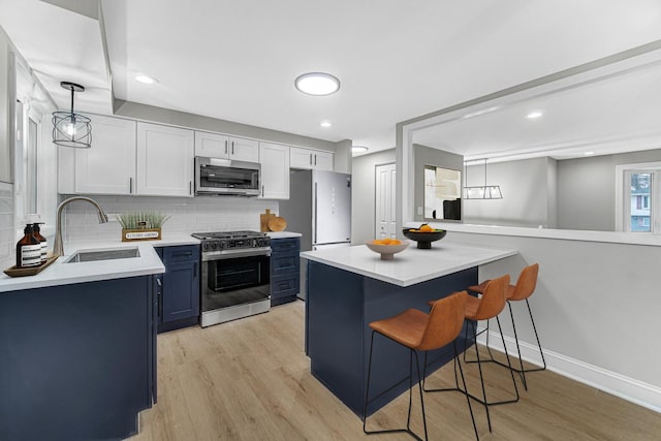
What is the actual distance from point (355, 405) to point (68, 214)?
3.32m

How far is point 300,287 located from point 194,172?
1961 mm

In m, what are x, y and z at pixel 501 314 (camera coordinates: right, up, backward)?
(1.55, -0.85, -2.53)

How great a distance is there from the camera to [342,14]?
1641mm

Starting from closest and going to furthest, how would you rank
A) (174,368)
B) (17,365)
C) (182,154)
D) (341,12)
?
(17,365)
(341,12)
(174,368)
(182,154)

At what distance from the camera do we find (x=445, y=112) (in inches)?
121

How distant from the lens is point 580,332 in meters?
2.09

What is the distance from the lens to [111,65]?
2.22 m

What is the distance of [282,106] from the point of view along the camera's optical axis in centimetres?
310

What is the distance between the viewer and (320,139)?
14.7 ft

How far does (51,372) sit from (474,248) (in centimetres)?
287

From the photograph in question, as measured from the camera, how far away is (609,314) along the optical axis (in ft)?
6.50

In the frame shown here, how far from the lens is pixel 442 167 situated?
3.46 m

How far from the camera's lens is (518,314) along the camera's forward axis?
2.42 m

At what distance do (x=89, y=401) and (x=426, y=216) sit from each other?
335 centimetres

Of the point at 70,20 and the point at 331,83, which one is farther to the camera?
the point at 331,83

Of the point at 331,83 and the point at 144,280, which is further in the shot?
the point at 331,83

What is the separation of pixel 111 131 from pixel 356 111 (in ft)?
8.53

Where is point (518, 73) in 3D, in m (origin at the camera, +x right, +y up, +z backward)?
(1.53, 1.19, -2.27)

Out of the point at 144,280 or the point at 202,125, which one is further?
the point at 202,125

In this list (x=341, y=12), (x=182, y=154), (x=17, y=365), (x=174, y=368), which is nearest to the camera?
(x=17, y=365)

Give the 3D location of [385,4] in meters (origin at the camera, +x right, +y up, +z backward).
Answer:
(0.31, 1.20, -1.55)

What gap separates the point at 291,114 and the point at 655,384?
377 centimetres
